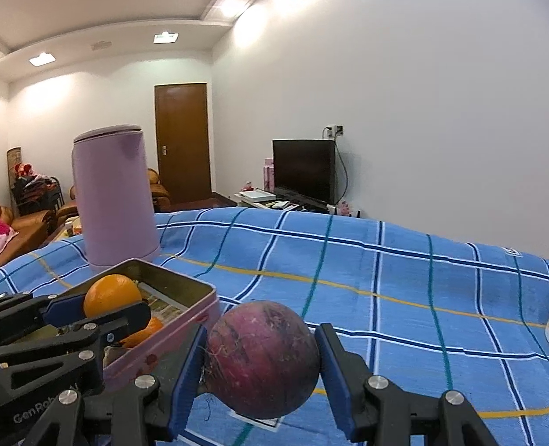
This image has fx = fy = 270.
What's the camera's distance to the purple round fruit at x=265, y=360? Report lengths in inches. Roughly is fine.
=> 3
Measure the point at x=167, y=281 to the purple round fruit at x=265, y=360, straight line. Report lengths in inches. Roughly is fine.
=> 9
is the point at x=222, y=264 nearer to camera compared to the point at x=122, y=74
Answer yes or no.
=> Yes.
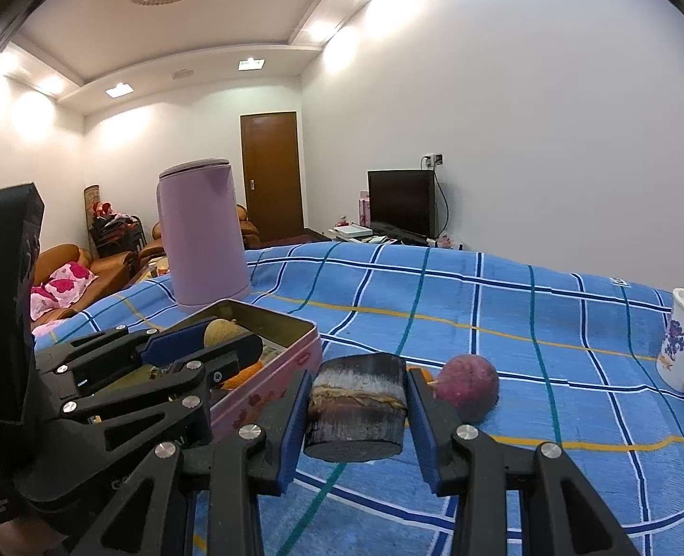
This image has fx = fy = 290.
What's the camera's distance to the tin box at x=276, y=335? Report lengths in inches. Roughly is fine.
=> 12
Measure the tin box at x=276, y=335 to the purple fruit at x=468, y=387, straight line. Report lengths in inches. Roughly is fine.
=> 8
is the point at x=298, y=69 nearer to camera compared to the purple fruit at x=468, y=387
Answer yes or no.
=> No.
